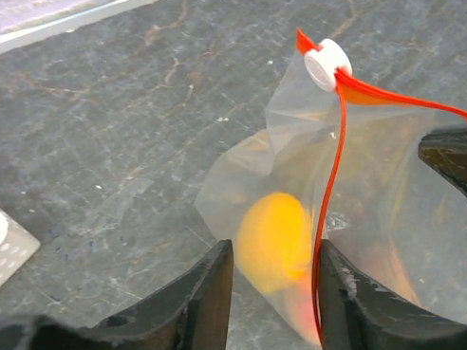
Measured along the approach axis, the fingertips are short of the white perforated basket at (2, 245) by 9.9 centimetres.
Horizontally, the white perforated basket at (2, 245) is offset from the gripper to the left.
